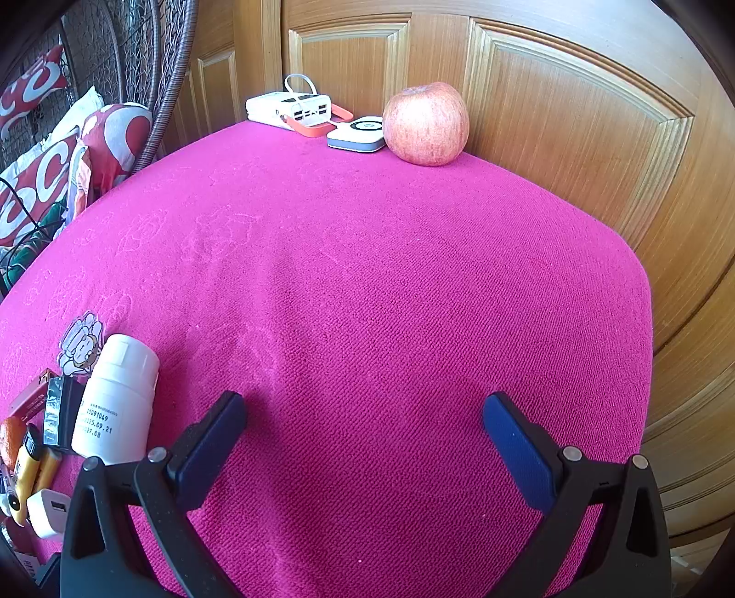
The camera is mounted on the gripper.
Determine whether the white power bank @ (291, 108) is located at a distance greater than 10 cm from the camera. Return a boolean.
True
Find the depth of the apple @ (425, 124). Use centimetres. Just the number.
19.6
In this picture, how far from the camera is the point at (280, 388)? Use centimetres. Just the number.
11.7
